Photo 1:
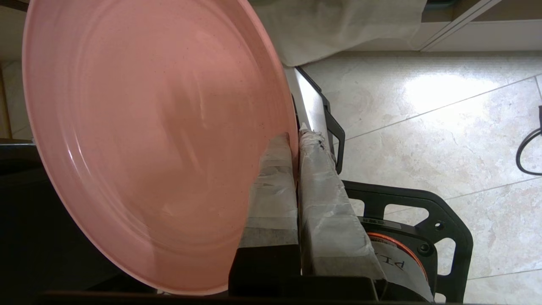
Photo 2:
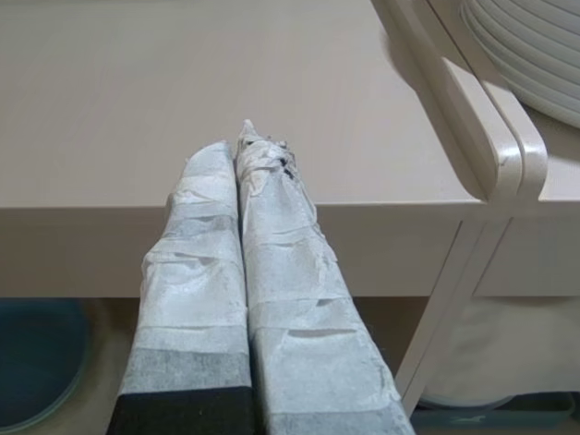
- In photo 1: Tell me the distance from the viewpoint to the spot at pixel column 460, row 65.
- 87.4 cm from the camera.
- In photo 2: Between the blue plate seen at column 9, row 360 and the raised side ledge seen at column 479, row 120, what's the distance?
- Roughly 61.1 cm.
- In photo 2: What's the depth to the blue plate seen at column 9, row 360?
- Depth: 69.5 cm.
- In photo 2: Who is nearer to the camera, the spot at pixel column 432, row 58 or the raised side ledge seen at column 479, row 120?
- The closer one is the raised side ledge seen at column 479, row 120.
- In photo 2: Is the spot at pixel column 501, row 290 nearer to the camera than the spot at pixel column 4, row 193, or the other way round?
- It looks like the spot at pixel column 4, row 193 is nearer.
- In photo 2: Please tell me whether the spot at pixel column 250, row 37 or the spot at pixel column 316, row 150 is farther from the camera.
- The spot at pixel column 250, row 37, I'd say.
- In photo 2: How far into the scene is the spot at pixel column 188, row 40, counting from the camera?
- The depth is 43.9 cm.
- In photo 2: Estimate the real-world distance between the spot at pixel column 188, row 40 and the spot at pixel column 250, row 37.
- Approximately 4.7 cm.
